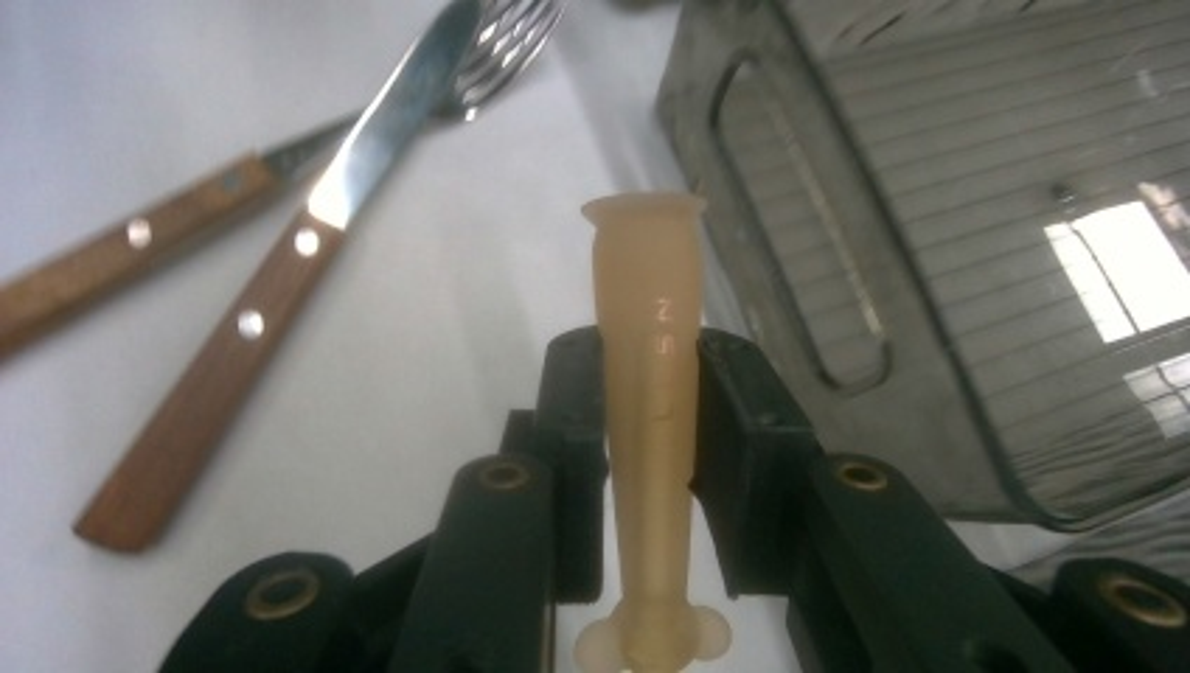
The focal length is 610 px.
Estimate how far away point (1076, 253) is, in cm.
20.8
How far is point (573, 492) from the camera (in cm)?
7.1
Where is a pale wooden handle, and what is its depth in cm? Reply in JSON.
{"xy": [124, 517], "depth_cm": 14.5}
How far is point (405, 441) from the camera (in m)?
0.169
